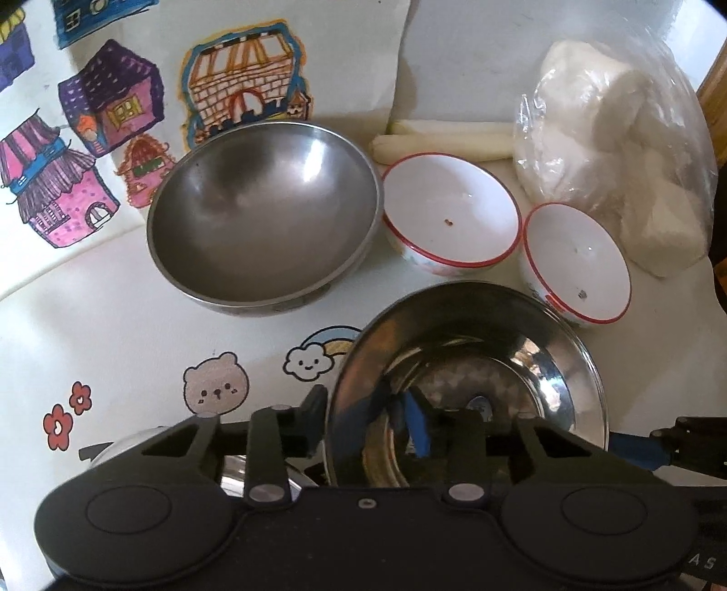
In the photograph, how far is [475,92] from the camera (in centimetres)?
22.1

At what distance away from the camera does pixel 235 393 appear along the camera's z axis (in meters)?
0.169

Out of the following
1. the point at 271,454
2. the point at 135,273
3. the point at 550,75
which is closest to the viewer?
the point at 271,454

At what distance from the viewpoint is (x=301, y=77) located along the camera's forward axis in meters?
0.167

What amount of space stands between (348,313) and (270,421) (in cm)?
10.8

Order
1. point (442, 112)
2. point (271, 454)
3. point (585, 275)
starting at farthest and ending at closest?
point (442, 112) → point (585, 275) → point (271, 454)

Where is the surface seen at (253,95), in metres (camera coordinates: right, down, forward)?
(-0.069, -0.131, 0.166)

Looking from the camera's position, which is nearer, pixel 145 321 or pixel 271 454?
pixel 271 454

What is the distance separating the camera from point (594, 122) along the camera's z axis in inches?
5.91

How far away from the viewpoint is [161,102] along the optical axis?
0.458ft

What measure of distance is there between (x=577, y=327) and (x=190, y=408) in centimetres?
24.8

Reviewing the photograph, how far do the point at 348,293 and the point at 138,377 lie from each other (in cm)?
13.8

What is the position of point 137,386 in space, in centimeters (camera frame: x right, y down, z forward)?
(-13.4, 4.3, 16.2)

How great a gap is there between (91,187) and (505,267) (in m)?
0.287

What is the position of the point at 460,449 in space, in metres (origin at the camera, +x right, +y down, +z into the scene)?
(0.023, 0.034, 0.077)

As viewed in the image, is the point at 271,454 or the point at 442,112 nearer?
the point at 271,454

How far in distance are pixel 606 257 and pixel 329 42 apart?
231 mm

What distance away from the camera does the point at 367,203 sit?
167 millimetres

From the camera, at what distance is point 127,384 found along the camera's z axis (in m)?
0.162

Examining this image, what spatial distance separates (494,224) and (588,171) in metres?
0.085

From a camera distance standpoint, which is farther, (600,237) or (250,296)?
(600,237)

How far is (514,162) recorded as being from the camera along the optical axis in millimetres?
234

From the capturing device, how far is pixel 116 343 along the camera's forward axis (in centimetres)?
17.0
